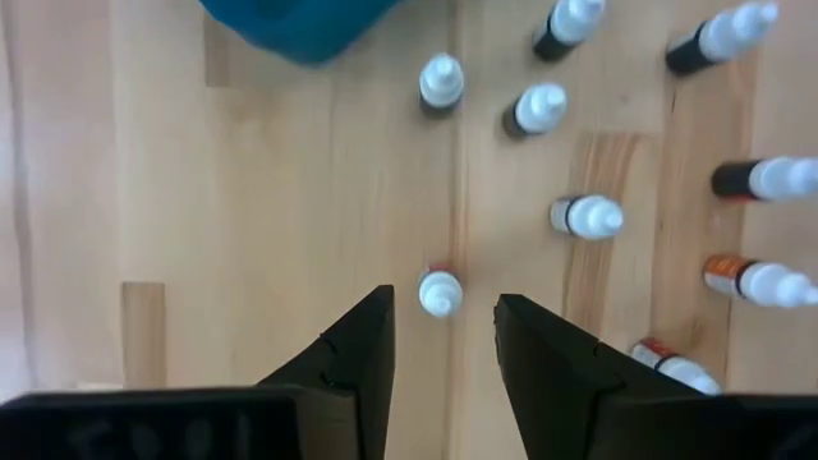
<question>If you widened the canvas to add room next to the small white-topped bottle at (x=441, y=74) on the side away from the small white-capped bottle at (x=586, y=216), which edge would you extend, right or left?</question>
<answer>Left.</answer>
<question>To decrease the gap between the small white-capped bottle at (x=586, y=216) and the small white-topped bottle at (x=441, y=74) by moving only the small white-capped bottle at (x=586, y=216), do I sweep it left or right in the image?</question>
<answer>Left.</answer>
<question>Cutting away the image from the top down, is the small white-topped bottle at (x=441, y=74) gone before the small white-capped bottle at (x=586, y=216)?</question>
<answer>Yes.</answer>
